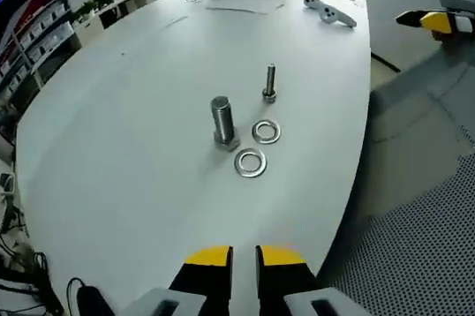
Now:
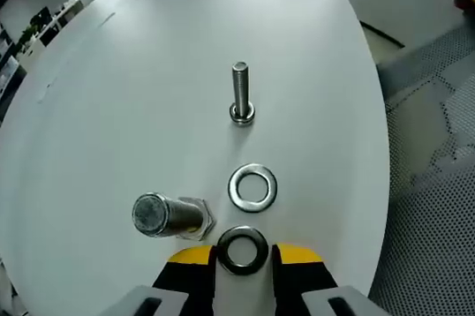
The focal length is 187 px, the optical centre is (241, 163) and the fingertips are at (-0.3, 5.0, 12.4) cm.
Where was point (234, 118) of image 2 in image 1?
[264, 95]
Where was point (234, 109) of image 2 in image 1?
[265, 91]
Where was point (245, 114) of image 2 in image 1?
[270, 94]
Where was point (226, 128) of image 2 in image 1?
[258, 101]
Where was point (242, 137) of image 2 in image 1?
[266, 107]
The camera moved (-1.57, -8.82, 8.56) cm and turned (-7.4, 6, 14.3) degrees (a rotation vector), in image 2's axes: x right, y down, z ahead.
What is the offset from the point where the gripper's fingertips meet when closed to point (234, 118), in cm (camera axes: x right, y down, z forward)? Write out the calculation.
In image 1: (264, 95)
Lens distortion: too large to triangulate
Depth by eye ≈ 14.4 cm
Right of the camera = (x - centre x) · depth / focal length = (234 - 241) · 14.4 / 187 = -0.5 cm
Down from the camera = (y - centre y) · depth / focal length = (118 - 163) · 14.4 / 187 = -3.5 cm
From the fingertips = (right, down, depth) - fingertips = (-0.5, -3.5, 14.4) - (-0.3, 5.0, 12.4) = (-0.2, -8.5, 2.0) cm
Between the fingers? no
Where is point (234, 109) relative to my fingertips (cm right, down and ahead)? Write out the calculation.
In image 1: (265, 91)
Lens distortion: too large to triangulate
Depth by eye ≈ 14.4 cm
Right of the camera = (x - centre x) · depth / focal length = (234 - 241) · 14.4 / 187 = -0.5 cm
Down from the camera = (y - centre y) · depth / focal length = (109 - 163) · 14.4 / 187 = -4.2 cm
From the fingertips = (right, down, depth) - fingertips = (-0.5, -4.2, 14.4) - (-0.3, 5.0, 12.4) = (-0.2, -9.2, 2.0) cm
Between the fingers? no
